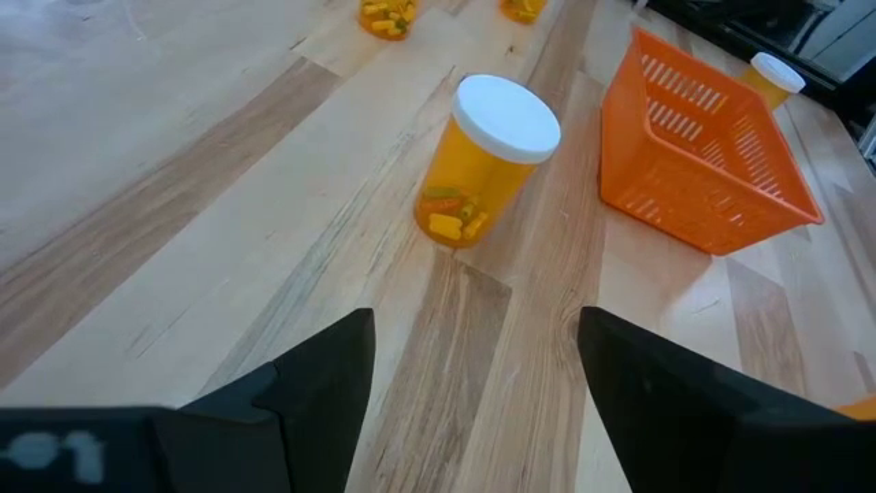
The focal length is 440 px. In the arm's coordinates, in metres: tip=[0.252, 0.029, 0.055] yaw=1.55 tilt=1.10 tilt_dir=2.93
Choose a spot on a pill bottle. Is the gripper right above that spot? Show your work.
Pill bottle: at (500, 138)
Spot straight below the gripper: (403, 420)
Offset right in the image ≈ 0.009 m
Offset up in the image ≈ 0.078 m
Image right, in the arm's axes = (cos(yaw), sin(yaw)) = (cos(1.55), sin(1.55)) = (0.021, 1.000)
Image up, in the arm's axes = (-sin(yaw), cos(yaw)) = (-1.000, 0.021)
Move = offset right × image right + offset up × image up = 0.009 × (0.021, 1.000) + 0.078 × (-1.000, 0.021) = (-0.078, 0.011) m
Target = tip + move = (0.252, 0.029) + (-0.078, 0.011) = (0.174, 0.040) m
Length of the move = √((-0.078)² + 0.011²) = 0.079 m
Lined up (within 0.02 m)? 0.079 ≥ 0.02, so no
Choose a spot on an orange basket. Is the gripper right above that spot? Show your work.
Orange basket: at (701, 173)
Spot straight below the gripper: (403, 420)
Offset right in the image ≈ 0.138 m
Offset up in the image ≈ 0.129 m
Image right, in the arm's axes = (cos(yaw), sin(yaw)) = (cos(1.55), sin(1.55)) = (0.021, 1.000)
Image up, in the arm's axes = (-sin(yaw), cos(yaw)) = (-1.000, 0.021)
Move = offset right × image right + offset up × image up = 0.138 × (0.021, 1.000) + 0.129 × (-1.000, 0.021) = (-0.126, 0.141) m
Target = tip + move = (0.252, 0.029) + (-0.126, 0.141) = (0.126, 0.170) m
Length of the move = √((-0.126)² + 0.141²) = 0.189 m
Lined up (within 0.02 m)? 0.189 ≥ 0.02, so no
